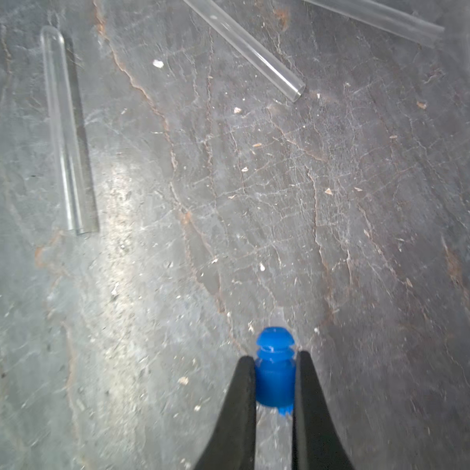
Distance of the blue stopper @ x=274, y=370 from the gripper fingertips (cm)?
1.0cm.
